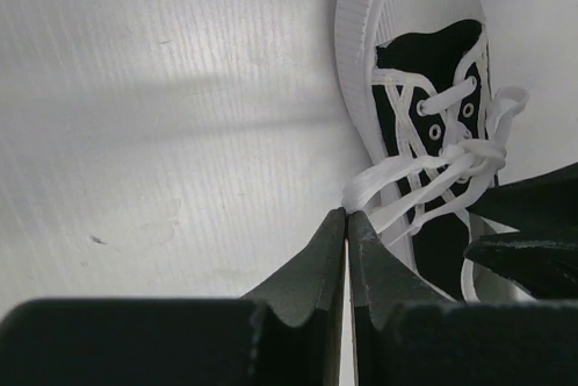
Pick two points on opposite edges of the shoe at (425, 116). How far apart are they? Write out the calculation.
True span ≈ 10.3 cm
Edges: (352, 120), (520, 111)
Apparent span = √((520 - 352)² + (120 - 111)²) = 168 px
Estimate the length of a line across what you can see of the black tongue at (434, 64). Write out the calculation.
True span ≈ 3.2 cm
Edges: (427, 33), (440, 91)
Apparent span = √((440 - 427)² + (91 - 33)²) = 59 px
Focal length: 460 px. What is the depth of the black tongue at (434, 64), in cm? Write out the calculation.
Distance = focal length · true span / apparent span = 460 · 3.2 / 59 = 24.9 cm
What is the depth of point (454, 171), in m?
0.238
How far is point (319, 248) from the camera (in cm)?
10.8
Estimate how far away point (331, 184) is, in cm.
28.8
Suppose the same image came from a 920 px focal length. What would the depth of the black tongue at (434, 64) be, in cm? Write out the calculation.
Distance = focal length · true span / apparent span = 920 · 3.2 / 59 = 49.9 cm
